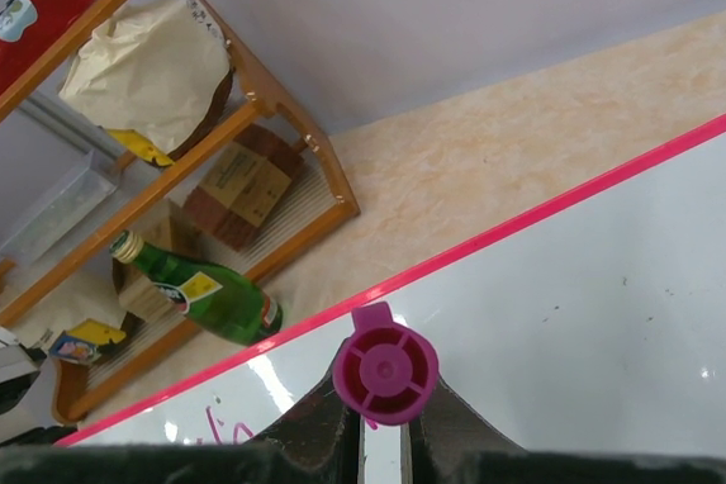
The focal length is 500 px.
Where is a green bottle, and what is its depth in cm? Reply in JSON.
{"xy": [217, 297], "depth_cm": 48.7}
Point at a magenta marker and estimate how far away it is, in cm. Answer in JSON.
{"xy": [385, 365], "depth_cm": 8.9}
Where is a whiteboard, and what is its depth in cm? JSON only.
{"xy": [627, 318], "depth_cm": 18.9}
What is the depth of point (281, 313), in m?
0.563
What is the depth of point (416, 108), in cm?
62.3
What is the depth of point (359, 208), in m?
0.581
